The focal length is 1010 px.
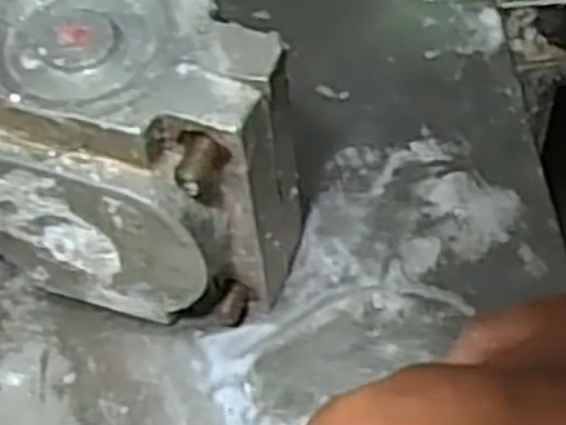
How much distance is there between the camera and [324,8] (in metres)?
0.492

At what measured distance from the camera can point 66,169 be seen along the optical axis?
320mm

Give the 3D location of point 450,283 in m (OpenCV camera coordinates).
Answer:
(0.066, 0.028, 0.396)

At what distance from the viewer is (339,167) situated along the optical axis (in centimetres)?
43.3

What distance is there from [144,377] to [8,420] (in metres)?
0.050

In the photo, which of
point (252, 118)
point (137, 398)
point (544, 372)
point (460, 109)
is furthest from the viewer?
point (460, 109)

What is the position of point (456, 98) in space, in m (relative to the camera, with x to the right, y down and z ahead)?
(0.078, -0.051, 0.452)

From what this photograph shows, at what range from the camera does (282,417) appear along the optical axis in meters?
0.366

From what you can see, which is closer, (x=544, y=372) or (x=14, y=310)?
(x=544, y=372)

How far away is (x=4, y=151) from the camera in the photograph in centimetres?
32.8

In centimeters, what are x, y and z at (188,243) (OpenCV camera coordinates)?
(-3.0, 1.0, 32.5)

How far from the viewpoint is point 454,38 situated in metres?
0.475

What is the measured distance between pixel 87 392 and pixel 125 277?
4.9 centimetres

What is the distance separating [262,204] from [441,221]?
100 mm

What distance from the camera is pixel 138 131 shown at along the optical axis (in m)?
0.306

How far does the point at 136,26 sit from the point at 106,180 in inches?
2.06

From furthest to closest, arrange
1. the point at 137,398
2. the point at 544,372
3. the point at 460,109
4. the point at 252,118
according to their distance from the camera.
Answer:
the point at 460,109
the point at 137,398
the point at 252,118
the point at 544,372

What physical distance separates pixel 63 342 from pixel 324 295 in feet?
0.334

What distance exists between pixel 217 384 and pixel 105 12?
13.9 centimetres

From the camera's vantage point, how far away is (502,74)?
0.461 metres

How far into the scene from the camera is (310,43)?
0.474 m

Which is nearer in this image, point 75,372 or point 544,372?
point 544,372

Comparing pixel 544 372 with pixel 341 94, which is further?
pixel 341 94
